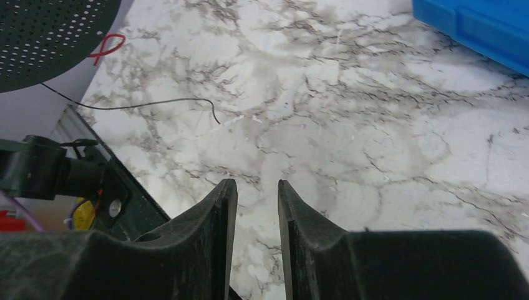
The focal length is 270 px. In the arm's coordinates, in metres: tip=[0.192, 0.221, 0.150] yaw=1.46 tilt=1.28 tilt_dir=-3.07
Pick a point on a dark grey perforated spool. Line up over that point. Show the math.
Dark grey perforated spool: at (53, 30)
Where the gripper would land: (334, 213)
Gap right in the picture ≈ -0.111 m
Gap up in the picture ≈ 0.103 m
Picture right, in the arm's axes = (cos(yaw), sin(yaw)) = (cos(1.46), sin(1.46)) = (0.111, 0.994)
Picture up, in the arm's axes = (-sin(yaw), cos(yaw)) = (-0.994, 0.111)
Move = gap right * picture right + gap up * picture up = -0.111 * (0.111, 0.994) + 0.103 * (-0.994, 0.111) = (-0.115, -0.099) m
New position = tip + move = (0.192, 0.221) + (-0.115, -0.099) = (0.077, 0.122) m
Length of the move = sqrt((-0.115)^2 + (-0.099)^2) = 0.152 m
Lined up already (within 0.02 m)? 0.152 >= 0.02, so no
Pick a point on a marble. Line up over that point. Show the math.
Marble: at (370, 112)
Where the gripper would land: (334, 213)
Gap right in the picture ≈ 0.047 m
Gap up in the picture ≈ 0.094 m
Picture right, in the arm's axes = (cos(yaw), sin(yaw)) = (cos(1.46), sin(1.46)) = (0.111, 0.994)
Picture up, in the arm's axes = (-sin(yaw), cos(yaw)) = (-0.994, 0.111)
Move = gap right * picture right + gap up * picture up = 0.047 * (0.111, 0.994) + 0.094 * (-0.994, 0.111) = (-0.088, 0.057) m
New position = tip + move = (0.192, 0.221) + (-0.088, 0.057) = (0.104, 0.278) m
Length of the move = sqrt((-0.088)^2 + 0.057^2) = 0.105 m
Lined up already (within 0.02 m)? 0.105 >= 0.02, so no
